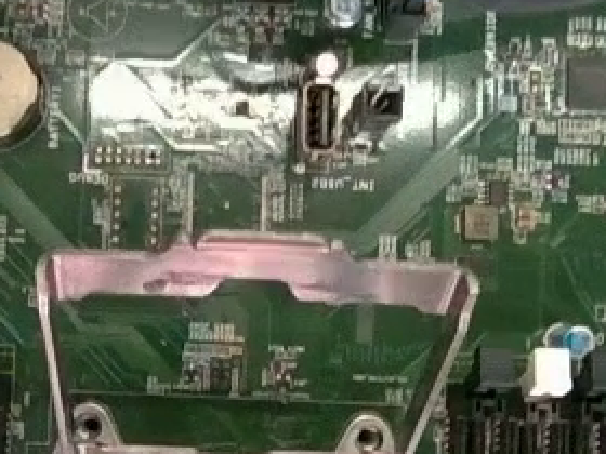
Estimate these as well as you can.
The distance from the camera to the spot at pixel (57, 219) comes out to 17 centimeters.
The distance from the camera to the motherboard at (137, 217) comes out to 17 centimeters.
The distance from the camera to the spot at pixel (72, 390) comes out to 16 centimeters.
